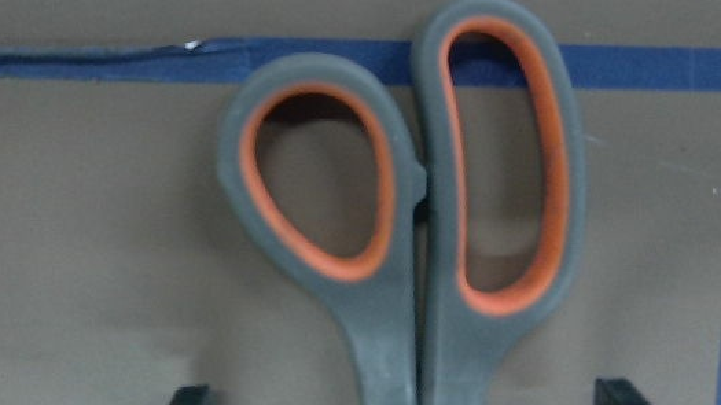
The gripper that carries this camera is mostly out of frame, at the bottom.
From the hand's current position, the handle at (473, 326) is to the right.
